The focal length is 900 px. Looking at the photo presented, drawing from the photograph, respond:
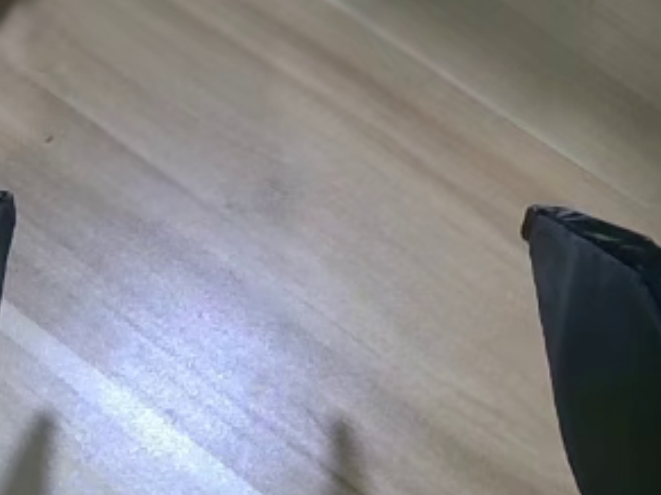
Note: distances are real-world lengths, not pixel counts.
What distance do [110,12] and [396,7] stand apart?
92 mm

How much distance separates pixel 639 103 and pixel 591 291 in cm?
19.7

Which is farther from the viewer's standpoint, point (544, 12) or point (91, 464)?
point (544, 12)

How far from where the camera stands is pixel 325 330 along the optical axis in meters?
0.256

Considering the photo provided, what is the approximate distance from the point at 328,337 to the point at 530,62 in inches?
4.43

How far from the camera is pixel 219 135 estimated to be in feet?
0.875

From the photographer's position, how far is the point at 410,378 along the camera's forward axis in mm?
257

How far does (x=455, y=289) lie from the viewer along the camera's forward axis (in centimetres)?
26.7

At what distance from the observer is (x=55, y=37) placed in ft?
0.874

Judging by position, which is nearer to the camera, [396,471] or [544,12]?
[396,471]

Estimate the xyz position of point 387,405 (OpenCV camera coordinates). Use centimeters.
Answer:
(1.4, 4.3, 25.3)

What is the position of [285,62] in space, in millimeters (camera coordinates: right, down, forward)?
(-14, -57, 278)

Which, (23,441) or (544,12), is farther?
(544,12)

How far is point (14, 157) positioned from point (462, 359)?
0.140 metres

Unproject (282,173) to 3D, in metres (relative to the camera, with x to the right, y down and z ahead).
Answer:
(-0.015, -0.022, 0.267)

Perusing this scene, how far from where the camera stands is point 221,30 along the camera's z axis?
27.8 centimetres

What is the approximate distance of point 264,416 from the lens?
24.5 cm

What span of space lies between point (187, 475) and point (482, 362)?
88 millimetres

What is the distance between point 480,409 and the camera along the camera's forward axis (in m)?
0.258

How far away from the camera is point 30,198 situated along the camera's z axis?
0.250 m

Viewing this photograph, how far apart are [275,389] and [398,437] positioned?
0.035 metres
